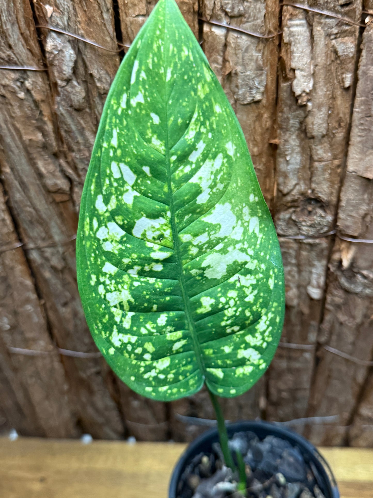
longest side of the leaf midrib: 18.8 cm.
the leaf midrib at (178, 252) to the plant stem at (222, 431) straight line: 12.0 cm.
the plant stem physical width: 0.5 cm.
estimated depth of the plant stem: 27.0 cm.
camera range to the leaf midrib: 22.1 cm.
